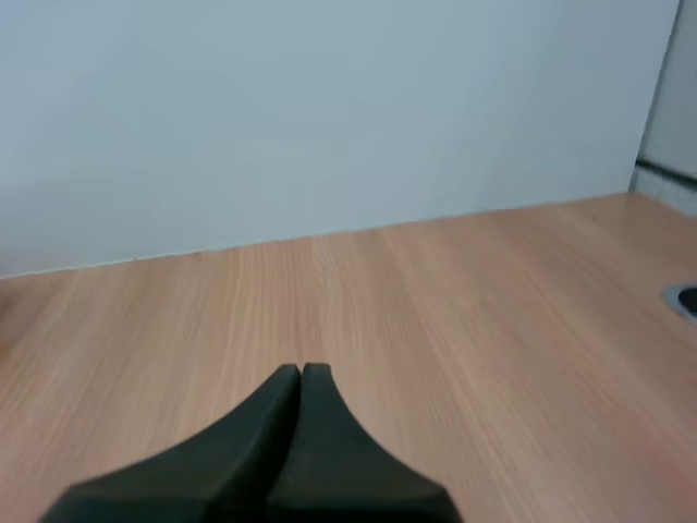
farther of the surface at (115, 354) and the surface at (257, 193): the surface at (257, 193)
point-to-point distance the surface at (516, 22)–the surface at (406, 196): 0.204m
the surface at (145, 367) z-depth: 0.328m
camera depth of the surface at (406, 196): 0.489m
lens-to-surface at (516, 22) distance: 0.415m
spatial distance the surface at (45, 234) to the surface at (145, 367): 0.239m
